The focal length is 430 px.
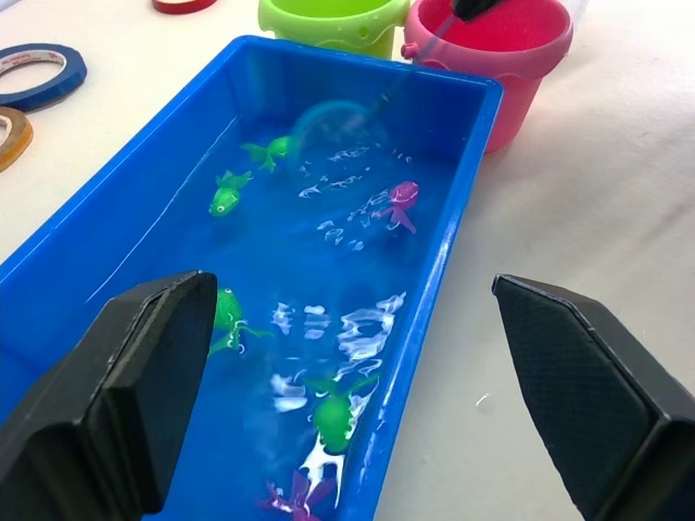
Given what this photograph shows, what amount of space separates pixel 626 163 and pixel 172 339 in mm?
336

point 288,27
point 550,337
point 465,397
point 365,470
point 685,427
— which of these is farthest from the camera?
point 288,27

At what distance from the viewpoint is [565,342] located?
0.234ft

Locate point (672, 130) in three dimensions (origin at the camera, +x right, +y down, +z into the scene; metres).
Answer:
(0.248, -0.099, 0.318)

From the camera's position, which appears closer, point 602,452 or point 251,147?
point 602,452

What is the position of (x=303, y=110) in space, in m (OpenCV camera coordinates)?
(-0.029, -0.103, 0.291)

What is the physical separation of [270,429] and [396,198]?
5.69 inches

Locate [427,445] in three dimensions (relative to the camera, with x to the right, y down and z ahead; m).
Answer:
(0.036, 0.080, 0.185)

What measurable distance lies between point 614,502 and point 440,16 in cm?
31.3

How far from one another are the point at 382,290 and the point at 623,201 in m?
0.182

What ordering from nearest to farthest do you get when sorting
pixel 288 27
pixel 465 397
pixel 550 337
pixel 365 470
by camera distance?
pixel 550 337, pixel 365 470, pixel 465 397, pixel 288 27

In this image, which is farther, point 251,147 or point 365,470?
point 251,147

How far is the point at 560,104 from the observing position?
13.43 inches

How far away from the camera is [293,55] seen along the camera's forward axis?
0.271m

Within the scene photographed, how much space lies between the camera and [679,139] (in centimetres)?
31.2

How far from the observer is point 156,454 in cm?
6.3

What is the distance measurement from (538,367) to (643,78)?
39.2cm

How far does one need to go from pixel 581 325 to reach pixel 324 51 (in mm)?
248

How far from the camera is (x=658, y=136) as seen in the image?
1.036 feet

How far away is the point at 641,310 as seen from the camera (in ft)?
0.762

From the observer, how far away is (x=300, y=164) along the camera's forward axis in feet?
0.944

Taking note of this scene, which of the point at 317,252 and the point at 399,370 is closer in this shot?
the point at 399,370

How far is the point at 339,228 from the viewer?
25.5 cm
